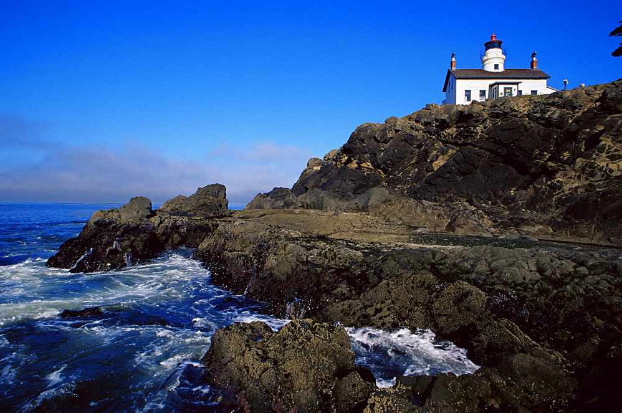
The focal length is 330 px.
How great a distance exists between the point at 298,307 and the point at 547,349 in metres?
6.70

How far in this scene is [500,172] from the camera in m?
26.2

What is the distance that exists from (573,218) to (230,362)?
23.0 metres

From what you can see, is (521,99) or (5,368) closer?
(5,368)

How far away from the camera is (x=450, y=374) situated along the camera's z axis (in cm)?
542

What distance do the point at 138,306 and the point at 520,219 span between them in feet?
76.8

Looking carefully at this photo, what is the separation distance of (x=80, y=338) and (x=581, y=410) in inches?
446

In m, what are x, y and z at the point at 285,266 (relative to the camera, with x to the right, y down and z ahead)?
(-1.00, 2.39, 13.21)

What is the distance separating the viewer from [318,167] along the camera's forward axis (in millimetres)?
40902

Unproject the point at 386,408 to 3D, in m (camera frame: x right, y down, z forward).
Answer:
(1.12, 2.98, 4.92)

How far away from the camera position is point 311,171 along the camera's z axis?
40809 millimetres

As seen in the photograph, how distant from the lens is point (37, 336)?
9324mm

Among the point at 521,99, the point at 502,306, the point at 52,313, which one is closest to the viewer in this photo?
the point at 502,306

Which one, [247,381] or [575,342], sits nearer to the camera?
[247,381]

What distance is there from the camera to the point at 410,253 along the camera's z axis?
1255 centimetres

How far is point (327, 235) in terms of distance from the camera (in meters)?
20.0

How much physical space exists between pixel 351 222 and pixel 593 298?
52.7 ft

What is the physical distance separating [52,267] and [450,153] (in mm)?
30731

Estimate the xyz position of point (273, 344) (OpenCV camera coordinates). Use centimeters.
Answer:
(-75, 280, 674)

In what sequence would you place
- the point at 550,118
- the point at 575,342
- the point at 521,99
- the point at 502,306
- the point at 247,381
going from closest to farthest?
1. the point at 247,381
2. the point at 575,342
3. the point at 502,306
4. the point at 550,118
5. the point at 521,99

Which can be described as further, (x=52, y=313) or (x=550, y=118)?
(x=550, y=118)

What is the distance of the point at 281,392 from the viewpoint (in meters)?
5.92

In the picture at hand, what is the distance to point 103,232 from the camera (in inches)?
794
